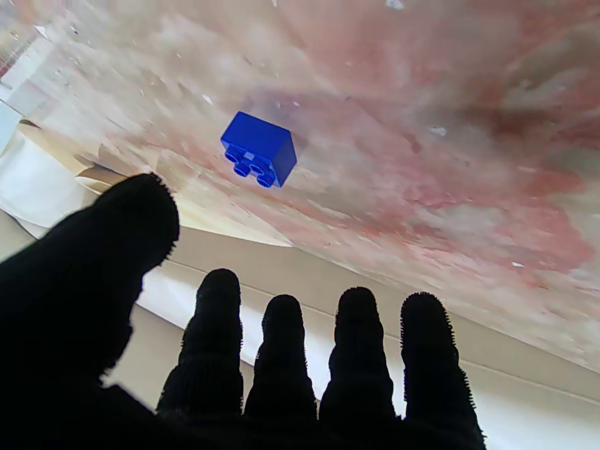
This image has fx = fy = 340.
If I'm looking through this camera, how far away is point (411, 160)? 16.3 centimeters
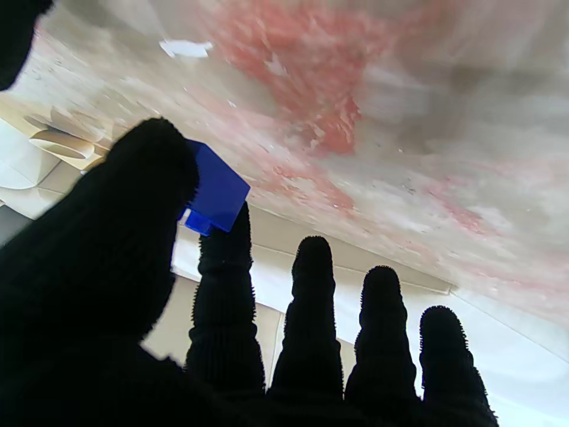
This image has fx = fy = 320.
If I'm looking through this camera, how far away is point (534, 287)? 28.1 centimeters
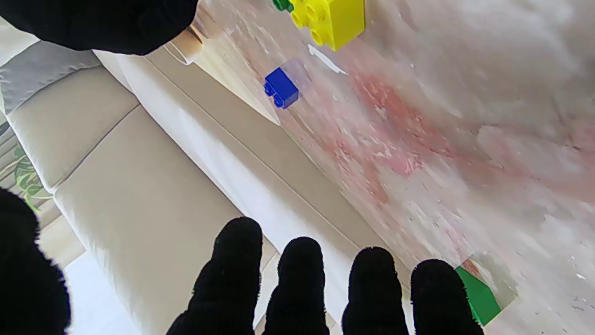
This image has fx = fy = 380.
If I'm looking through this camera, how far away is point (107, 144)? 66.2 centimeters
